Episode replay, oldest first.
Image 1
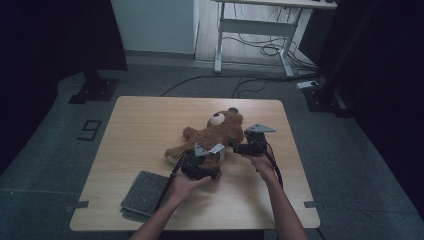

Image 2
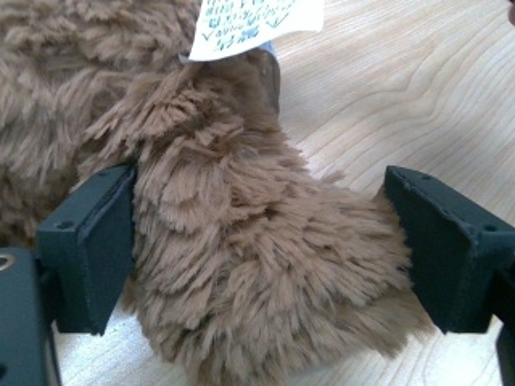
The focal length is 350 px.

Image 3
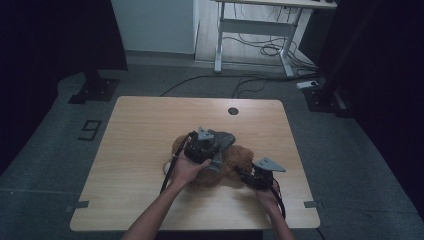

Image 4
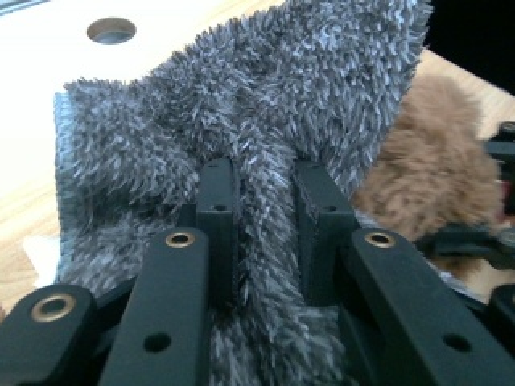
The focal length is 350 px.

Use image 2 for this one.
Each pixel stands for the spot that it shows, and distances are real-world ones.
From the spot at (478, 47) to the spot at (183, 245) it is 317 millimetres.
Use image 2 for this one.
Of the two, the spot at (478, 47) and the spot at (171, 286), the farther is the spot at (478, 47).
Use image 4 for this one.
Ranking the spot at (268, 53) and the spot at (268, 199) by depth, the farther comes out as the spot at (268, 53).
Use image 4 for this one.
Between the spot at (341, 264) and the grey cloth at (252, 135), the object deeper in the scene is the grey cloth at (252, 135).
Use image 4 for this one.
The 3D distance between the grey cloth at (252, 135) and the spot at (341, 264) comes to 50 millimetres.
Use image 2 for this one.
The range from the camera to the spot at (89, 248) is 68 millimetres.
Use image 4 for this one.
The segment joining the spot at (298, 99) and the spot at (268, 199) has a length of 36 millimetres.
